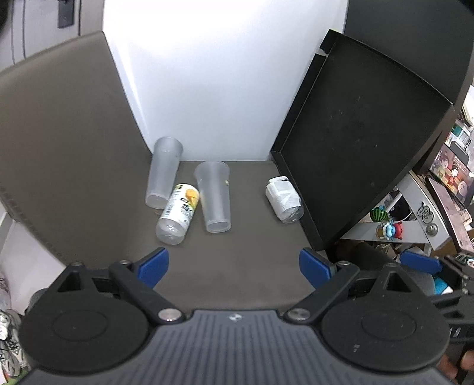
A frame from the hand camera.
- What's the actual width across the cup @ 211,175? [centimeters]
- ~6.3 centimeters.
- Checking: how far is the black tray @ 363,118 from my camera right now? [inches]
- ~14.4 inches.
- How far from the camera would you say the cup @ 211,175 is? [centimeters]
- ~50.5 centimeters.
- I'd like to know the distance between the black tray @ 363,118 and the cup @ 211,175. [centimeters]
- ~35.5 centimeters.
